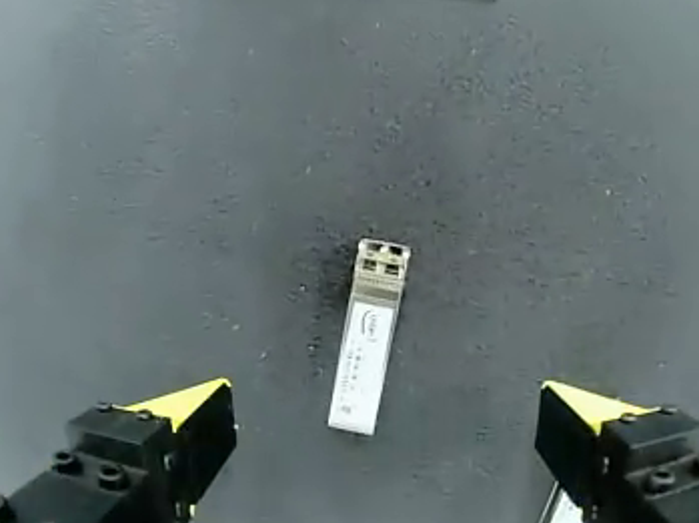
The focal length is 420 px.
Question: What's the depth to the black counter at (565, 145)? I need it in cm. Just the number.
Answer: 12.3

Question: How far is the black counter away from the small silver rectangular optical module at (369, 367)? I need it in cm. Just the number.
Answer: 9.1

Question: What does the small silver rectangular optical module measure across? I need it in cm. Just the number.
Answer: 1.4

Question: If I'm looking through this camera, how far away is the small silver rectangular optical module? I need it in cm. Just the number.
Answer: 11.7

